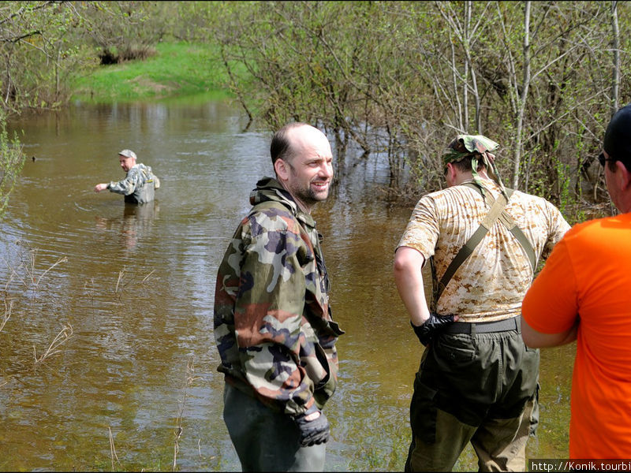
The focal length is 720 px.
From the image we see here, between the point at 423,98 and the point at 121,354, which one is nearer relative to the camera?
the point at 121,354

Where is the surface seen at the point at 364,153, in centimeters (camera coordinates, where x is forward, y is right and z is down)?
(1765, 119, -205)

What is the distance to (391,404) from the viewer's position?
221 inches

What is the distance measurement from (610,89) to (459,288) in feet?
24.8

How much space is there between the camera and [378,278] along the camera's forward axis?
29.4 ft

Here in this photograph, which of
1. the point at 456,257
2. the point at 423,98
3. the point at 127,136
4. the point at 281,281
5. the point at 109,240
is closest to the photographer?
the point at 281,281

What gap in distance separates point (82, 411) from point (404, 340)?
3.12 meters

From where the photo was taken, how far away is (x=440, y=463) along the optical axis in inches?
149

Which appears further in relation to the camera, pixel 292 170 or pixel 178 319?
pixel 178 319

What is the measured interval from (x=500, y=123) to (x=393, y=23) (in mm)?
3601

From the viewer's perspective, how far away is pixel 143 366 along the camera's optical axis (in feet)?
20.4

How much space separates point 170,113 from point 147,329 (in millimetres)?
24727

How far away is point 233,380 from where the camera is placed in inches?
115

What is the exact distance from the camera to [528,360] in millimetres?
3727

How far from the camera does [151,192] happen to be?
12.9 metres

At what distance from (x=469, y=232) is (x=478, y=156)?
441 millimetres

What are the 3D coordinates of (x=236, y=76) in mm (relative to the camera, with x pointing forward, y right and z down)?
(21355, -2363, -4783)

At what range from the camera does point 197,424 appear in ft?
16.8

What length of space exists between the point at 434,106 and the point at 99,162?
8.72 m

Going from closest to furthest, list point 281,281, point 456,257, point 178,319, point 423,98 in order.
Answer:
point 281,281
point 456,257
point 178,319
point 423,98

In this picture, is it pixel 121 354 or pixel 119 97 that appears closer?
pixel 121 354

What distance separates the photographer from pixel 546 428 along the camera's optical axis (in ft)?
17.2

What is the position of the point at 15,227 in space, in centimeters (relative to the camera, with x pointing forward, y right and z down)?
(1090, -458, -14)
